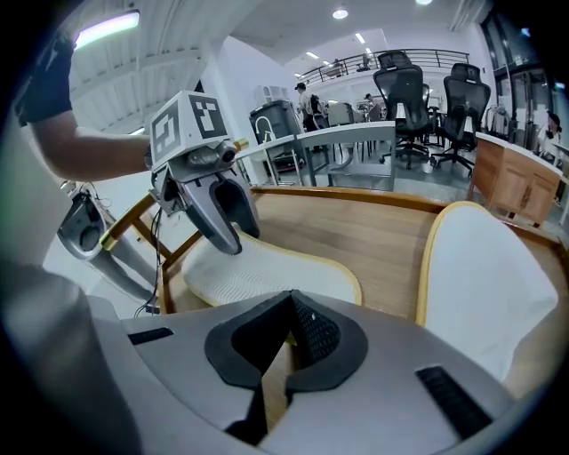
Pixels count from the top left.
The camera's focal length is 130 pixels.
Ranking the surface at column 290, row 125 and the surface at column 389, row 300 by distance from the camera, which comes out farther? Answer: the surface at column 290, row 125
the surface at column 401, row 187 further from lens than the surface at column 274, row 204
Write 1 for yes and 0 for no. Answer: 1
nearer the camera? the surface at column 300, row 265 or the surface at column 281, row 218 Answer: the surface at column 300, row 265
